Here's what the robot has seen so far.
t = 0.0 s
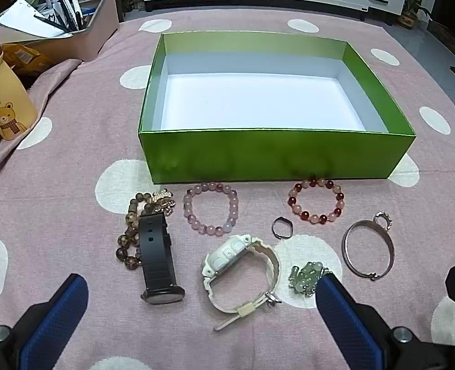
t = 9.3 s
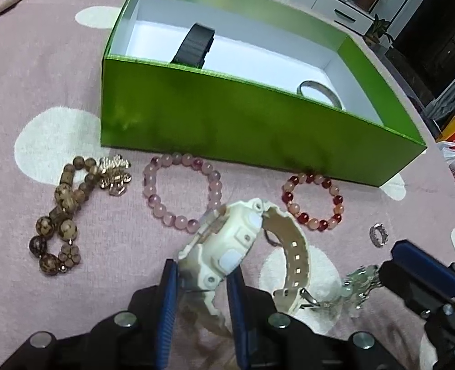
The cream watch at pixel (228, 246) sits 3.9 inches from the camera.
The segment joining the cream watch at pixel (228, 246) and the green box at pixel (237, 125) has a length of 3.8 inches.
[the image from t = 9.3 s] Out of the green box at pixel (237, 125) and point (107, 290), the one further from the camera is the green box at pixel (237, 125).
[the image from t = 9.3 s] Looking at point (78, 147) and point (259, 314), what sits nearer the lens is point (259, 314).
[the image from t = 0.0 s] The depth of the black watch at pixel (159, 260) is 7.4 inches.
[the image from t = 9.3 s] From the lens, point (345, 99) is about 12.9 inches away.
